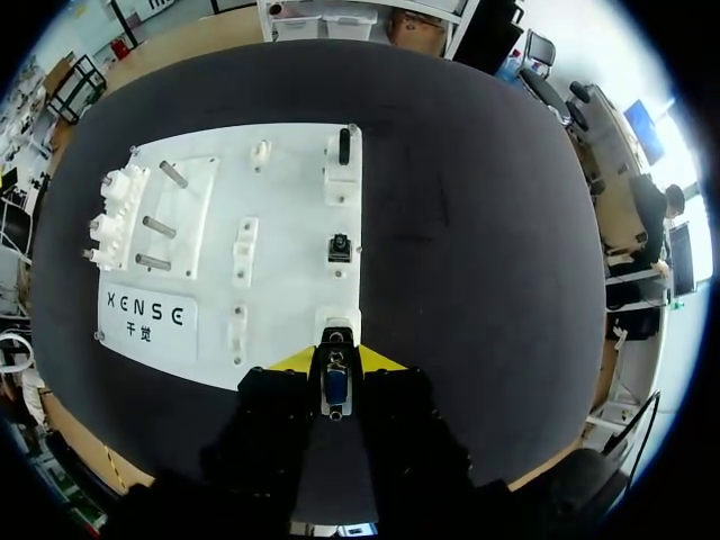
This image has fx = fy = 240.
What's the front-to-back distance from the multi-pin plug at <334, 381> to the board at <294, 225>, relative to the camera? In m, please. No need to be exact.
0.10m

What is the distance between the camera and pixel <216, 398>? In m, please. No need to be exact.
0.17m

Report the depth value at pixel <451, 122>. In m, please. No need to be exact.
0.24m

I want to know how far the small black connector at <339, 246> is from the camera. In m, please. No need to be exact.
0.17m

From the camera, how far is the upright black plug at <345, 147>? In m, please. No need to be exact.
0.16m

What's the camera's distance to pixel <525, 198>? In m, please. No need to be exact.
0.23m

